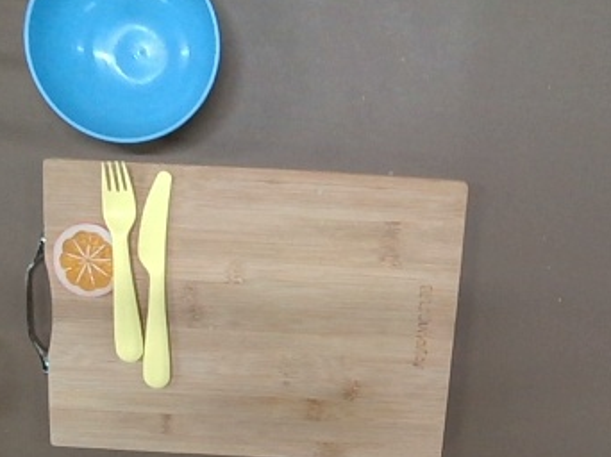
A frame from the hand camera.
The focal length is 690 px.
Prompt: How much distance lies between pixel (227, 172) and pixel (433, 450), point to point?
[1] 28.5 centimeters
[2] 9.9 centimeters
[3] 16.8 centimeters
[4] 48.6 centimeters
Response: 1

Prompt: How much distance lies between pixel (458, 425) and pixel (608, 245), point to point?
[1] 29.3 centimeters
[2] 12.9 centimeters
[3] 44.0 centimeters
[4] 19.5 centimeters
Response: 4

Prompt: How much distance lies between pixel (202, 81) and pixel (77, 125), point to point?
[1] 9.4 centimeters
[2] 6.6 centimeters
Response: 1

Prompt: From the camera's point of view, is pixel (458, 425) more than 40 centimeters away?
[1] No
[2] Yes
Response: 2

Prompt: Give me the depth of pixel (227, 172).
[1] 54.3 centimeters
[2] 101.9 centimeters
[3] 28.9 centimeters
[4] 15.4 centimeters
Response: 1

